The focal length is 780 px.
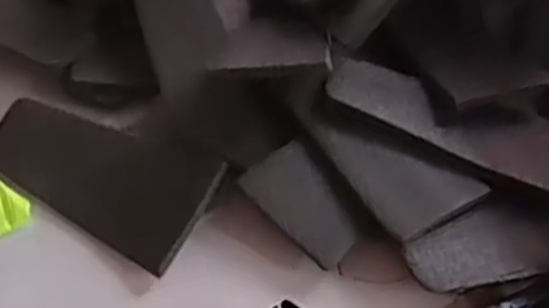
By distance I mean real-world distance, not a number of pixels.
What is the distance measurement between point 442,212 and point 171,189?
21.7cm

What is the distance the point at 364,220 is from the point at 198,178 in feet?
0.452

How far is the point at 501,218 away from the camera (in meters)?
0.609

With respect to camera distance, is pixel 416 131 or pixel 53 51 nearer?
pixel 416 131

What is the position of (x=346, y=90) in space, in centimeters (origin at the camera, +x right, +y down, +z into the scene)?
(6.0, -5.3, 65.5)

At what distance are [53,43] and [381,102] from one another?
31.8 cm

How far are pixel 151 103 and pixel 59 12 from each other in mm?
148

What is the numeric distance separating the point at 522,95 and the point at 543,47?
0.051 m

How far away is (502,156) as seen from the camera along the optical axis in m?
0.642

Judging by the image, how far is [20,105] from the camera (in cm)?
68.7

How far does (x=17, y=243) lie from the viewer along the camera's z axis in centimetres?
60.3

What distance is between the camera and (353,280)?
1.955ft

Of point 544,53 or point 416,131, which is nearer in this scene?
point 416,131

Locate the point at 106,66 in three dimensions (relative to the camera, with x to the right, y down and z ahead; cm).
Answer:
(-15.5, -8.0, 72.2)

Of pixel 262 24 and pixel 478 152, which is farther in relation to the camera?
pixel 262 24

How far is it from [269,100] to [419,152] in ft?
0.425

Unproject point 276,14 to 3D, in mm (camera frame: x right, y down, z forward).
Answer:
(2, -130, 742)

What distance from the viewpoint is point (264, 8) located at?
75.8 cm

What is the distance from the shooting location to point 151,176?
0.641m

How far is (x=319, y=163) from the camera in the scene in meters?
0.621

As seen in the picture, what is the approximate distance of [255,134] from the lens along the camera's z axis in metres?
0.635
